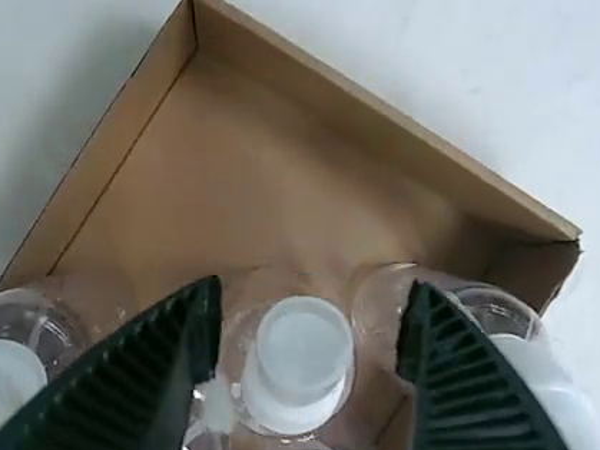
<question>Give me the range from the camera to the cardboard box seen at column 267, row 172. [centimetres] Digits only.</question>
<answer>28.4</answer>
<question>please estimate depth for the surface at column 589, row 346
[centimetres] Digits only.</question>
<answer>30.7</answer>
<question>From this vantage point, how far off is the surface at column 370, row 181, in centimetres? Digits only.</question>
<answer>29.5</answer>
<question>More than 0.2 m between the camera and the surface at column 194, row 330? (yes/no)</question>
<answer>no</answer>
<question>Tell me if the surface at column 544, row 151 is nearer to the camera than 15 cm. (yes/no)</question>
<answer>no</answer>
